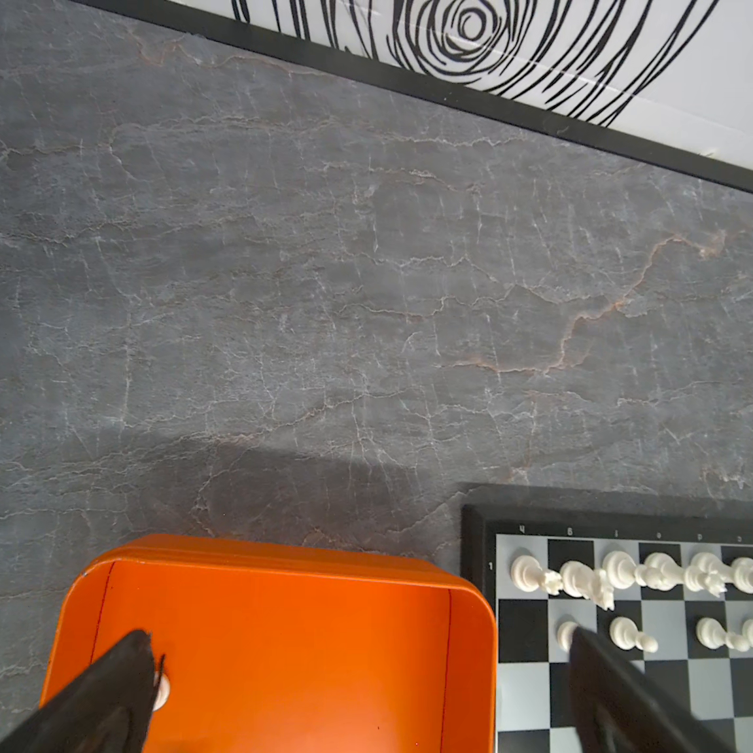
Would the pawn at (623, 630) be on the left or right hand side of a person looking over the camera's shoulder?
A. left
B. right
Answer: B.
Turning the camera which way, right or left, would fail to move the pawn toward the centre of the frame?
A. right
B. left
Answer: B.
